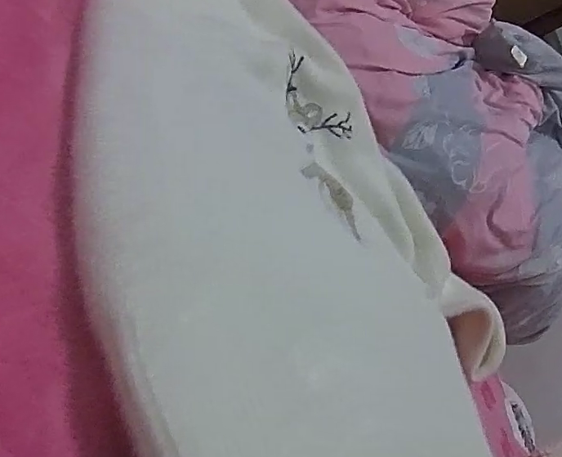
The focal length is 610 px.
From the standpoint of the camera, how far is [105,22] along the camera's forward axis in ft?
0.828

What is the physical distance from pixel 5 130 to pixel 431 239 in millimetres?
534

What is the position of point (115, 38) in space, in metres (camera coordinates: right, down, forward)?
(-0.070, -0.085, 0.250)

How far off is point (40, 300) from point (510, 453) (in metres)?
0.771

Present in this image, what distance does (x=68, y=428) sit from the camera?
12.7cm

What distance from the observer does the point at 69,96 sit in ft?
0.673

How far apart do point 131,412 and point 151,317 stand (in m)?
0.032

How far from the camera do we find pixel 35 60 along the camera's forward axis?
0.644ft

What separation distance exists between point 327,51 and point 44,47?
0.388 m

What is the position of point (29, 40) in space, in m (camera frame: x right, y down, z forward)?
(-0.089, -0.071, 0.200)

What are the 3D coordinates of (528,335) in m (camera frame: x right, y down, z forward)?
(0.455, 0.181, 1.031)

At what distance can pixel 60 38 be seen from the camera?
221mm

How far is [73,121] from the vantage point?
0.199 meters

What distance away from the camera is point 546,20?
2.700 m

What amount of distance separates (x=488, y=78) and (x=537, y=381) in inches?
42.59

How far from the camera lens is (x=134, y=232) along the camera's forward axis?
0.183 m

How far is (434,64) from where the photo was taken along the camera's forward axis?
84.5 cm
